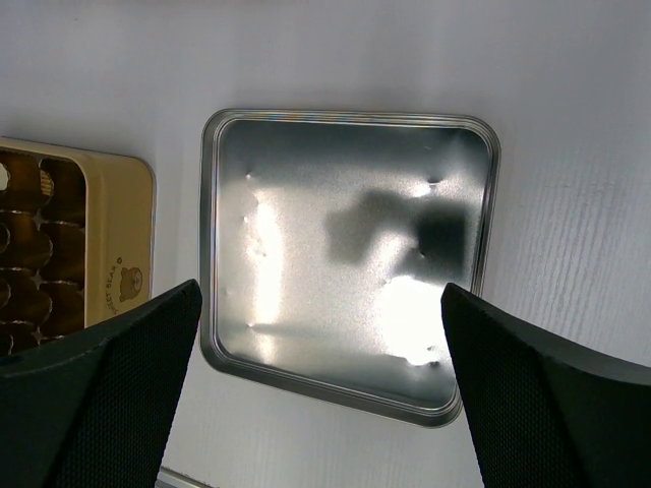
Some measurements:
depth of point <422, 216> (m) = 0.236
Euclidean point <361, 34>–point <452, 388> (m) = 0.221
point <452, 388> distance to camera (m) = 0.246
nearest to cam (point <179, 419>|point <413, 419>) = point <413, 419>
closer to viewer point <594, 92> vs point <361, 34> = point <594, 92>
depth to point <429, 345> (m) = 0.246
